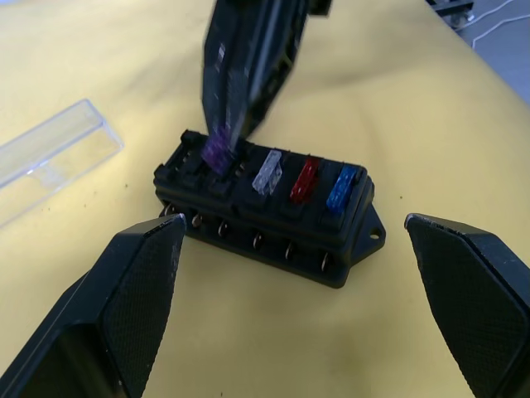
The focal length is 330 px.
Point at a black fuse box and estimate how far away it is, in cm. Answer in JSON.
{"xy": [315, 244], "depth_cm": 12.8}
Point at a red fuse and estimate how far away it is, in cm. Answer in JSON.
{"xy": [302, 190], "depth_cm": 13.1}
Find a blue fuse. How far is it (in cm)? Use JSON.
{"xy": [337, 199], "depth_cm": 12.6}
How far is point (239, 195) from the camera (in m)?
0.14
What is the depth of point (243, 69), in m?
0.12
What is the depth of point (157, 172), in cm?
15.2
